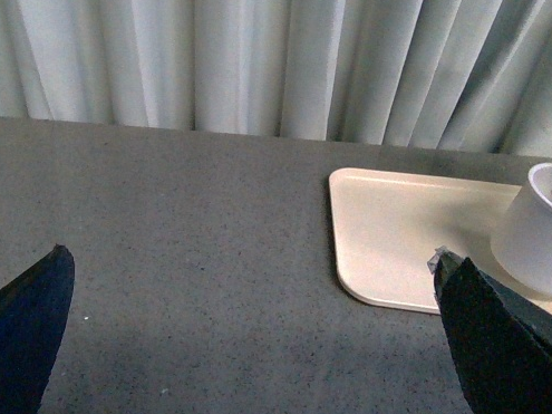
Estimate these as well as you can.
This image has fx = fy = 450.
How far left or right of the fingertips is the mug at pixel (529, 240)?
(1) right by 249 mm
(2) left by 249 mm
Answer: 1
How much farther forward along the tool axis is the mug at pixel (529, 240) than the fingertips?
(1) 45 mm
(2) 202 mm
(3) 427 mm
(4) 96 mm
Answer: 2
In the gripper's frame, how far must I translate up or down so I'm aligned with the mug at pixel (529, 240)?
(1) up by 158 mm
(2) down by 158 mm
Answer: 2
